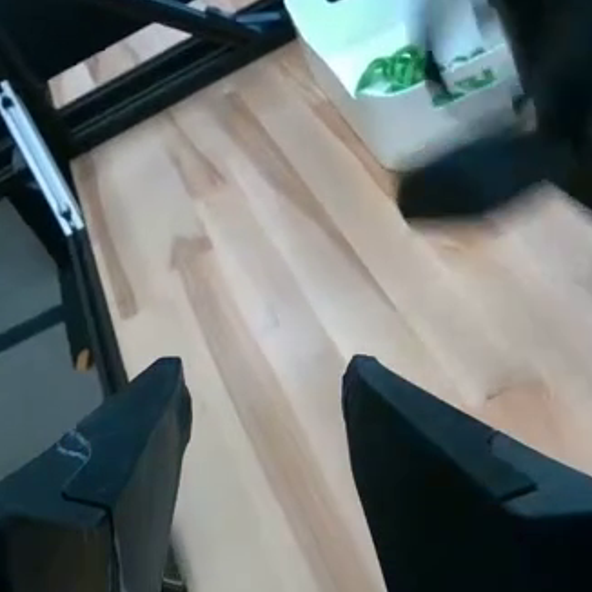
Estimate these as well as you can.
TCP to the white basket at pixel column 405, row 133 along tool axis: 34 centimeters
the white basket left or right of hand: right
